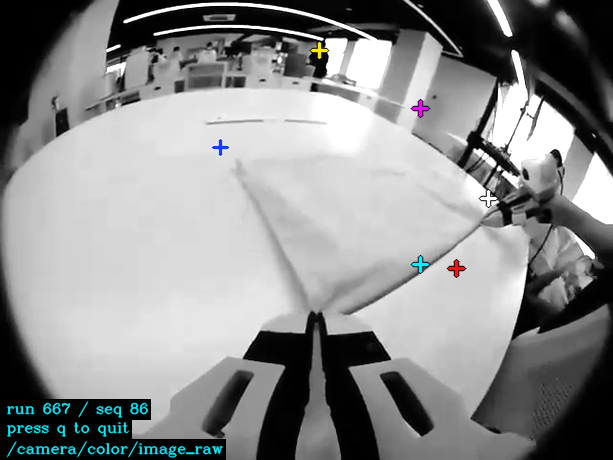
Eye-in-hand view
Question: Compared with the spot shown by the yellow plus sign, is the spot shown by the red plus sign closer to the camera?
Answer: Yes.

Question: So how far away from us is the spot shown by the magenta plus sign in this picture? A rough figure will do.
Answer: I'd estimate 367 cm.

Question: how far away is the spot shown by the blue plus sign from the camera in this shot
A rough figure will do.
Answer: 28 cm, roughly.

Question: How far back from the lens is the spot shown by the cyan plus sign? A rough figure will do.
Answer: 18 cm, roughly.

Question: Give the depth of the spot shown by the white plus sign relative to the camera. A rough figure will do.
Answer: Maybe 44 cm.

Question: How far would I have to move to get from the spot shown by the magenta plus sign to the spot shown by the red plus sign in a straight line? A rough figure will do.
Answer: roughly 494 cm

